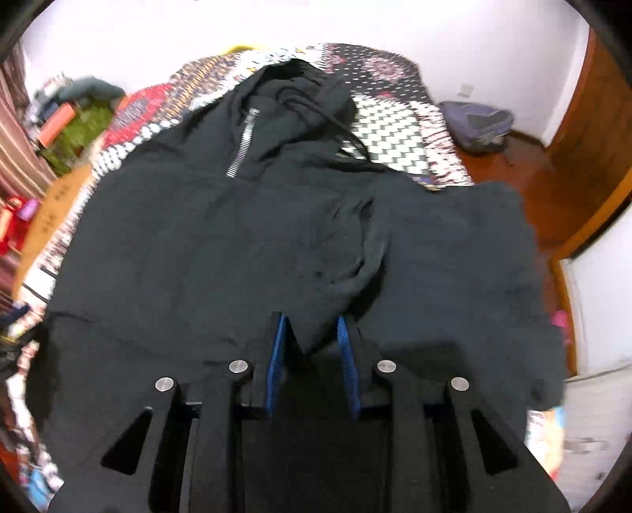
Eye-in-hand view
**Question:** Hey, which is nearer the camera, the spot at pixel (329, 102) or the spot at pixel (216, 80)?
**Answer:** The spot at pixel (329, 102).

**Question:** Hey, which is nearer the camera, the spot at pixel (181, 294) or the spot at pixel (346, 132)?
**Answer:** The spot at pixel (181, 294).

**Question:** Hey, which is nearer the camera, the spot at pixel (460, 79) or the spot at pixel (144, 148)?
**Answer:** The spot at pixel (144, 148).

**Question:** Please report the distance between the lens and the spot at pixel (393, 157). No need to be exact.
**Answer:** 33 centimetres.

